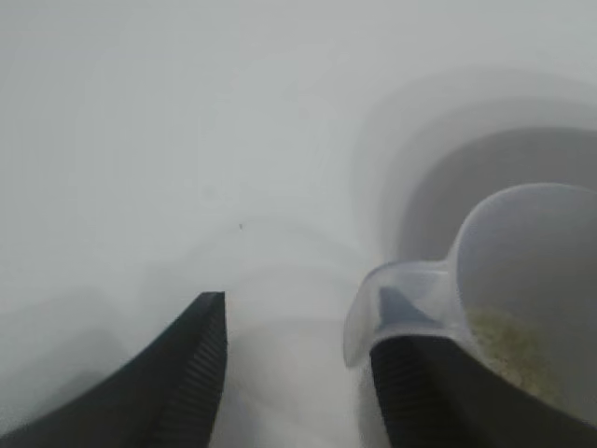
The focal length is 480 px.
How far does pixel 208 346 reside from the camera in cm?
10.0

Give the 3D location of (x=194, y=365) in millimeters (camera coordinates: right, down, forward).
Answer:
(-21, 29, 90)

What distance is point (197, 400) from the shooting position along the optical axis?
0.09 meters

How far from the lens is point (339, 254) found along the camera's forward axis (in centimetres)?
21.1

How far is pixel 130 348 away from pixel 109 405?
113 mm

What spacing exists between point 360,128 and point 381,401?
6.84 inches

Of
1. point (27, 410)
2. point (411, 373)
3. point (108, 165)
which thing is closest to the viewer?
point (411, 373)

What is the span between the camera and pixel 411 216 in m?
0.23

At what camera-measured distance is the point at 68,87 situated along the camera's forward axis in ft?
0.86

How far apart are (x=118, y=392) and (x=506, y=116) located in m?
0.26

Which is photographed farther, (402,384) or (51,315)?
(51,315)

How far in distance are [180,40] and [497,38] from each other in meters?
0.21

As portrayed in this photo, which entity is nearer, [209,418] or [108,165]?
[209,418]

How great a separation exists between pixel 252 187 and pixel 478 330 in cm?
11.7

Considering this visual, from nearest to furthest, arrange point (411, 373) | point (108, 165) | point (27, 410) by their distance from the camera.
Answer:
point (411, 373)
point (27, 410)
point (108, 165)

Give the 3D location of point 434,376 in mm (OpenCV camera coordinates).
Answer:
(22, 27, 80)

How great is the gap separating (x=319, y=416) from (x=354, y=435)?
0.043 feet

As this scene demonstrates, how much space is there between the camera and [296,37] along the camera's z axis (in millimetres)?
310

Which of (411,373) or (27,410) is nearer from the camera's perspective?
(411,373)

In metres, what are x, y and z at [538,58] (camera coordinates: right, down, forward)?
(0.153, -0.100, 0.317)

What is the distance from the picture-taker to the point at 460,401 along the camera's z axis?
72mm

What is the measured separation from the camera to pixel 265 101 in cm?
26.9

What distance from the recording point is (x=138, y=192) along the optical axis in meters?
0.22
